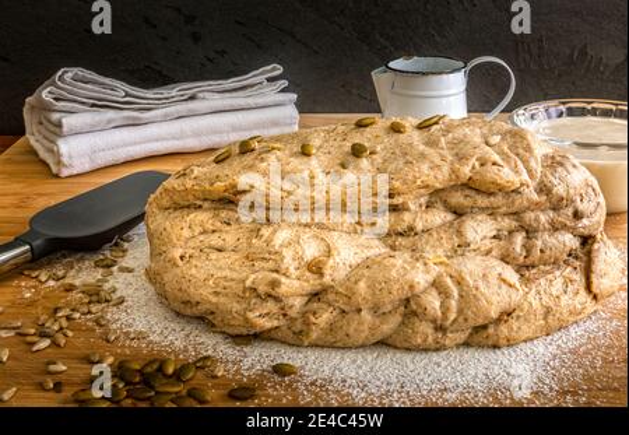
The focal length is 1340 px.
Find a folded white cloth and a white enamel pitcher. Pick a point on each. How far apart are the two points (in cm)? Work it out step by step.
Folded white cloth: at (150, 118), depth ≈ 109.8 cm
White enamel pitcher: at (431, 86), depth ≈ 101.6 cm
Offset in the image plane ≈ 22.4 cm
Depth offset = 109.8 − 101.6 = 8.2 cm
Straight-line distance = √(offset in the image plane² + depth offset²) = √(22.4² + 8.2²) = 23.9 cm
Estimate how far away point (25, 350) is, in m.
0.838
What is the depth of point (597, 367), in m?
0.813
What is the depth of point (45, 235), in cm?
92.8
